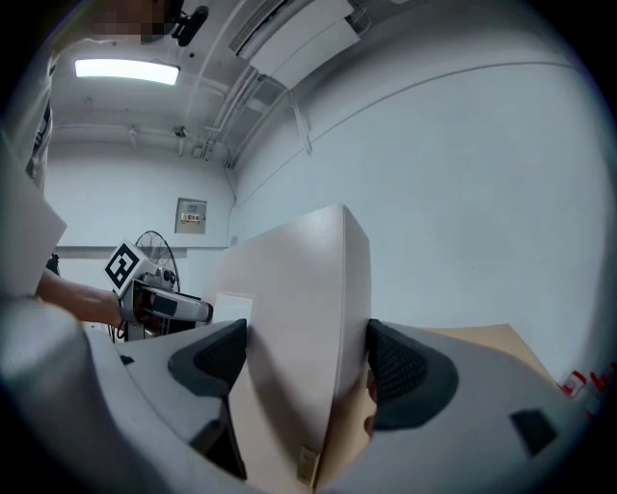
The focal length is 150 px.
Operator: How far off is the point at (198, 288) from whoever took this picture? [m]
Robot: 1.800 meters
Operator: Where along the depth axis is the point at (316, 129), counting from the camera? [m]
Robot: 1.068 meters
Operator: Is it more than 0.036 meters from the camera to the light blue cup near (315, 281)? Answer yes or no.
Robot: not visible
